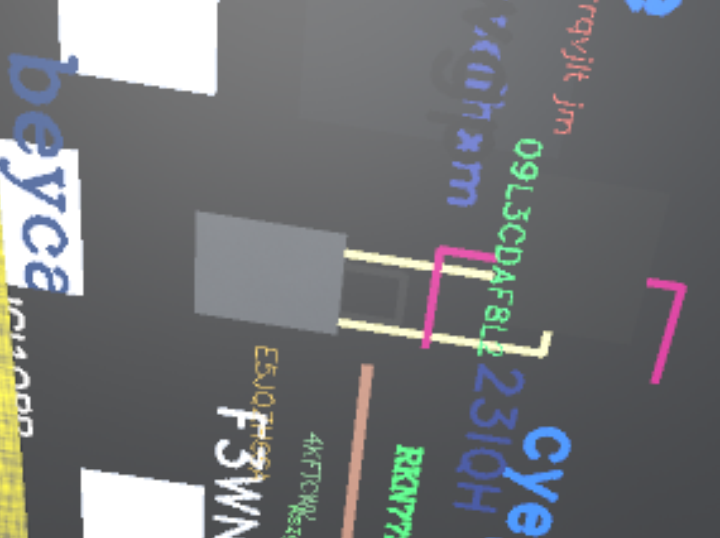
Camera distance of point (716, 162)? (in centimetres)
15.5

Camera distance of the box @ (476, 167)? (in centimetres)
16.1

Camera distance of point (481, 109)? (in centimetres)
15.8

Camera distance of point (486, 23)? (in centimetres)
15.3

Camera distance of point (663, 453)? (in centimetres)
17.7

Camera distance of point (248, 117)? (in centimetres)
16.4

